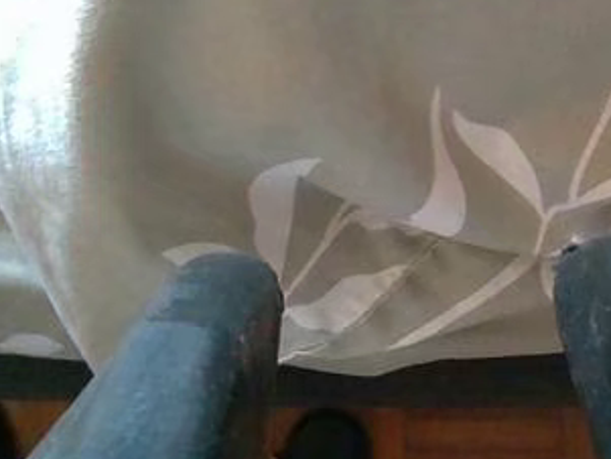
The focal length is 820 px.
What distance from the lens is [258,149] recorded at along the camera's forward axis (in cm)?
17.8

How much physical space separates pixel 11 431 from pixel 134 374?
681mm

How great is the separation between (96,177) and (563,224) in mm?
111

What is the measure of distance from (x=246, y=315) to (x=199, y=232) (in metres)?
0.125

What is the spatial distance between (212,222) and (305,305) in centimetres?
4.7

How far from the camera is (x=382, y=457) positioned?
2.164ft

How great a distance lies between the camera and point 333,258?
226 millimetres

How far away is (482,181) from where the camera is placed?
7.39 inches

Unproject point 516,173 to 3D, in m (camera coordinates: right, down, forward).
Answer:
(0.049, -0.013, 0.185)

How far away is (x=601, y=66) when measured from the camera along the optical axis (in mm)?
158

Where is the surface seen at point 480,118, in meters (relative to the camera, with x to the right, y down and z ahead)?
(0.038, -0.024, 0.173)

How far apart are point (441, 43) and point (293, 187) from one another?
0.190 ft

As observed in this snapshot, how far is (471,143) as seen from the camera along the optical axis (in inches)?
7.07

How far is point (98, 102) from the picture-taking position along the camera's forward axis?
16.3cm

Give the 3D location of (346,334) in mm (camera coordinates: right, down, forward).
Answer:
(12, 32, 244)

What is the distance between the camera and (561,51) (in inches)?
6.01

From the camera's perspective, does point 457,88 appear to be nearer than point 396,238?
Yes

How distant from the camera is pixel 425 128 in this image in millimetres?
176

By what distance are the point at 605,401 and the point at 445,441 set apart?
59.7cm

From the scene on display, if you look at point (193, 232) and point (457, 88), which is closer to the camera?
point (457, 88)
